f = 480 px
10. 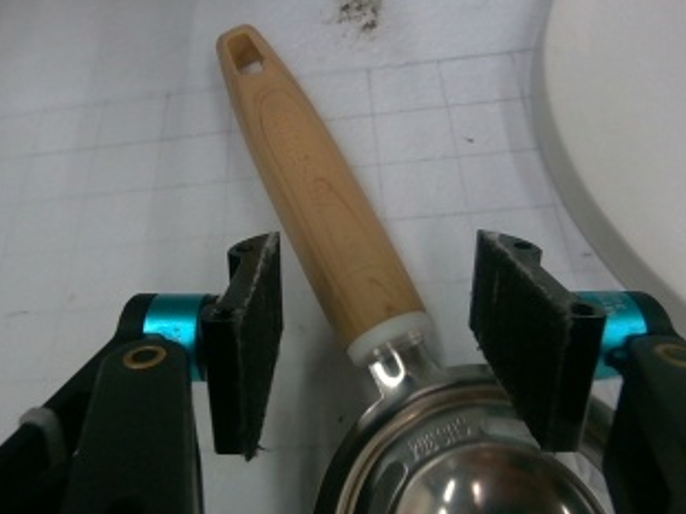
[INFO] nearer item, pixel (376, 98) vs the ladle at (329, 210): the ladle at (329, 210)
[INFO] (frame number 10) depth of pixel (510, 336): 81 mm
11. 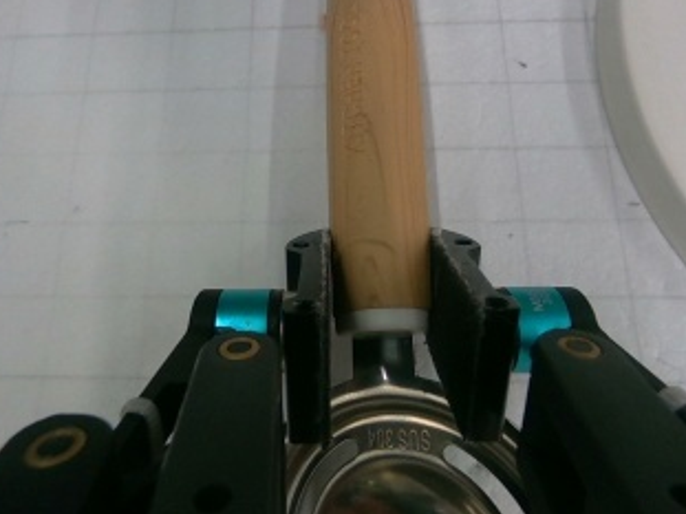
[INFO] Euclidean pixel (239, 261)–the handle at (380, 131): 50 mm
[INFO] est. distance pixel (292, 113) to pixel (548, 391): 96 mm
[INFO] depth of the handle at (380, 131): 94 mm
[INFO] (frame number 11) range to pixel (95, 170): 128 mm
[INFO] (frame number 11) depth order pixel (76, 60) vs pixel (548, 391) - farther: pixel (76, 60)
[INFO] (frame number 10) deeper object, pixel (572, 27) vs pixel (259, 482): pixel (572, 27)
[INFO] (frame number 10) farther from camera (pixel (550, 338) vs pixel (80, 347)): pixel (80, 347)
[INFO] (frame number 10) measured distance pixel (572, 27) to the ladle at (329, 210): 99 mm
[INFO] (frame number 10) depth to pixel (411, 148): 147 mm
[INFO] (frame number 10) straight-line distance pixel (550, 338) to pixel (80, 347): 120 mm
